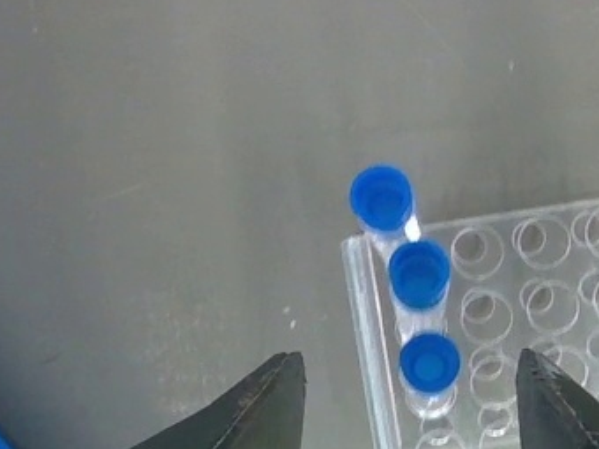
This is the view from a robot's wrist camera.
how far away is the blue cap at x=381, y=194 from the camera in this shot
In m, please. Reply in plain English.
The camera is separated from the blue cap at x=381, y=194 by 0.141 m.
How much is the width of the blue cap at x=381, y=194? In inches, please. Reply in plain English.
The width of the blue cap at x=381, y=194 is 0.5 in.
